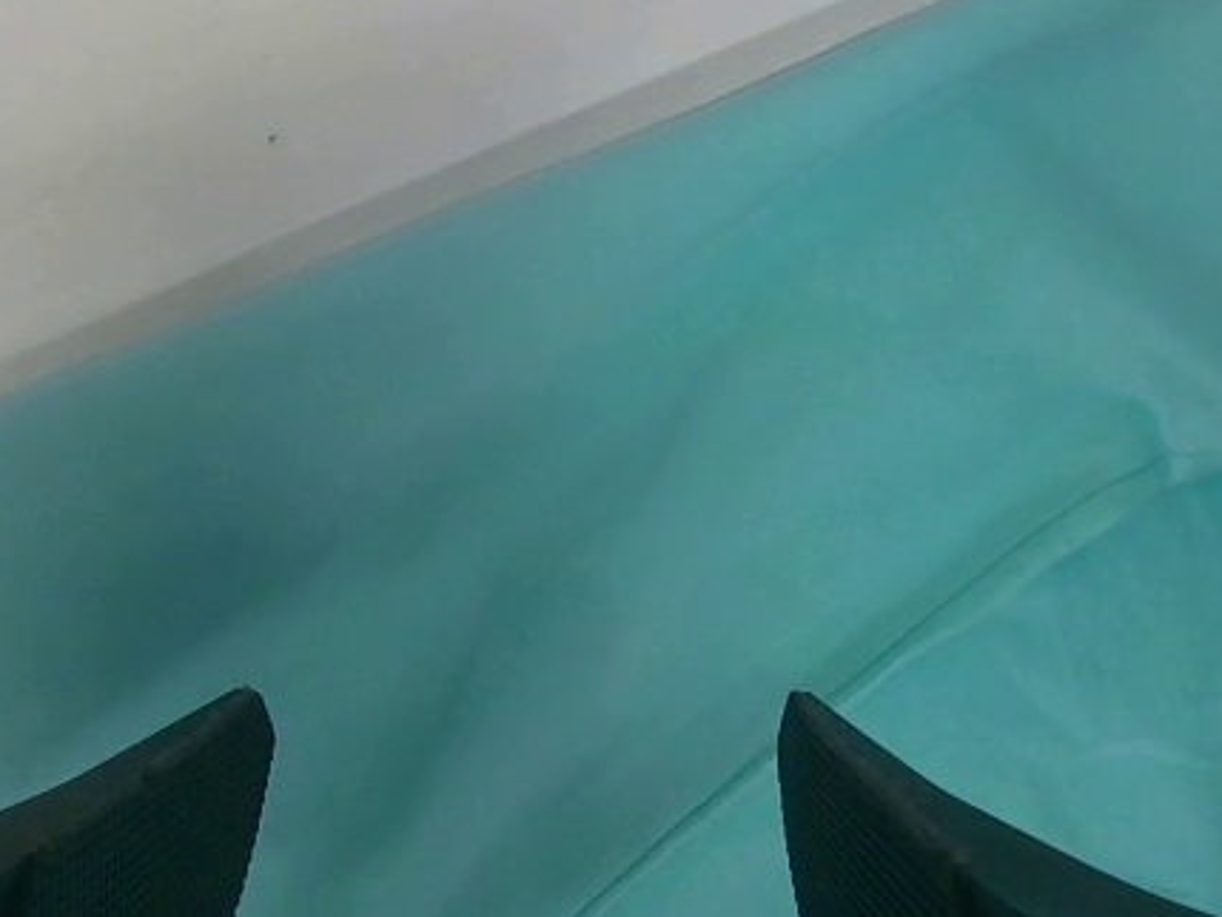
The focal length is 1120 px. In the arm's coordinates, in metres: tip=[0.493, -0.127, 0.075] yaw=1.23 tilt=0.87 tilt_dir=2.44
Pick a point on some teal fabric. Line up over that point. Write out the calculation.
Teal fabric: at (793, 391)
Spot straight below the gripper: (406, 654)
Error right in the picture ≈ 0.079 m
Error up in the picture ≈ 0.050 m
Picture right, in the arm's axes = (cos(yaw), sin(yaw)) = (cos(1.23), sin(1.23)) = (0.334, 0.942)
Picture up, in the arm's axes = (-sin(yaw), cos(yaw)) = (-0.942, 0.334)
Move = error right * picture right + error up * picture up = 0.079 * (0.334, 0.942) + 0.050 * (-0.942, 0.334) = (-0.021, 0.091) m
Target = tip + move = (0.493, -0.127) + (-0.021, 0.091) = (0.472, -0.036) m
Distance to move = sqrt((-0.021)^2 + 0.091^2) = 0.093 m
Already lined up (within 0.02 m)? 0.093 >= 0.02, so no
